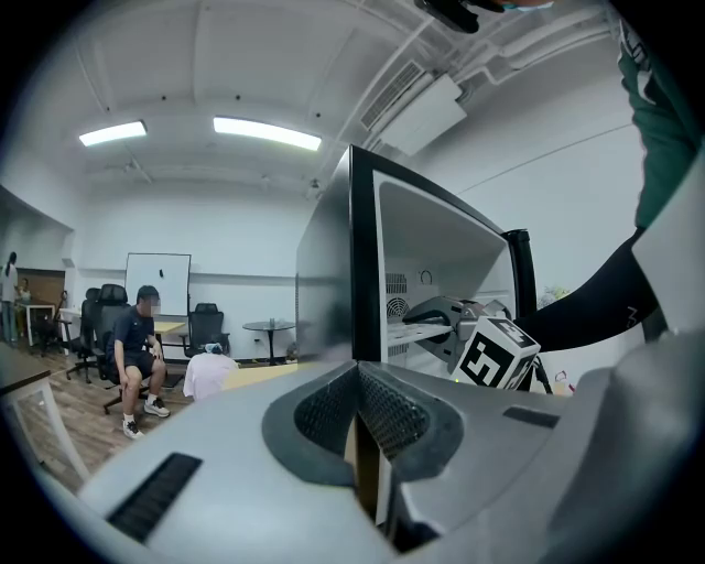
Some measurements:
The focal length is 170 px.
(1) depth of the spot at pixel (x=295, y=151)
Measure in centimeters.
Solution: 206.6 centimeters.
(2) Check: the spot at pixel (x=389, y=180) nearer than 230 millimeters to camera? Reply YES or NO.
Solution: YES.
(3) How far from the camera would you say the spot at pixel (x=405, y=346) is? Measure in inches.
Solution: 15.2 inches.
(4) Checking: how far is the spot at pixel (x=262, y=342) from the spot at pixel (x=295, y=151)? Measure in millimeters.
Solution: 3030 millimeters.
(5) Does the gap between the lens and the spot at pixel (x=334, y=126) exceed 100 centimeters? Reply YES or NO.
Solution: YES.
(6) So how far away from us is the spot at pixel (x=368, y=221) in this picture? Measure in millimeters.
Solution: 120 millimeters.
